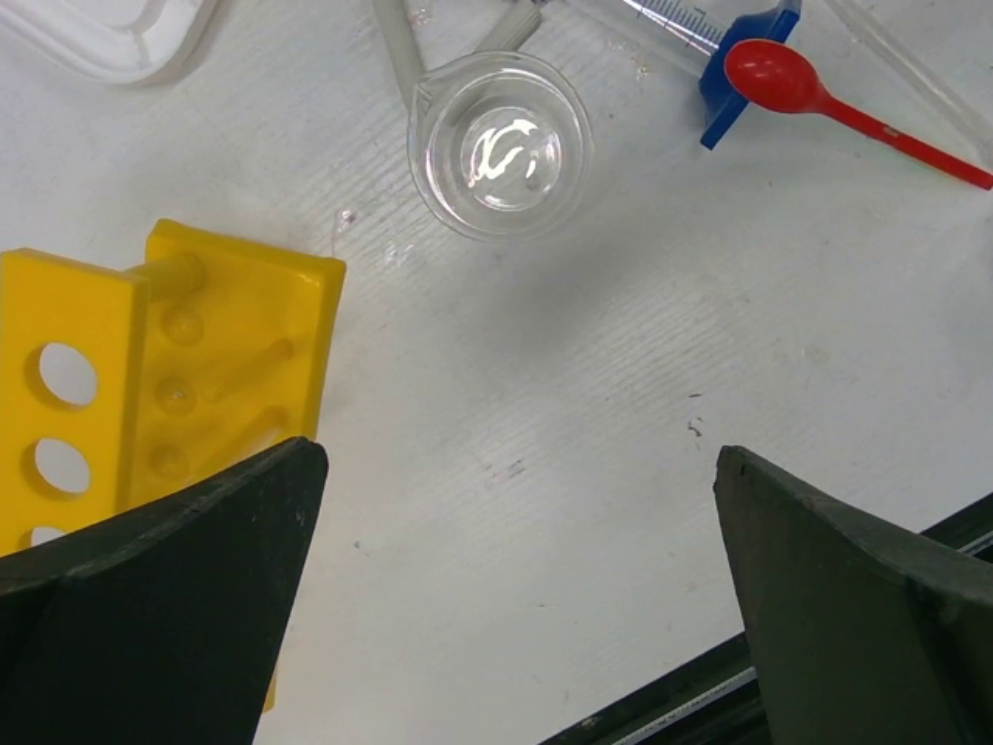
- From the camera's own point of view, is the blue flange seen at 719,110 toward its left or right?
- right
- Would pulling the yellow holed tube rack seen at 165,365 to the left bring it closer to the centre of the photo?
- no
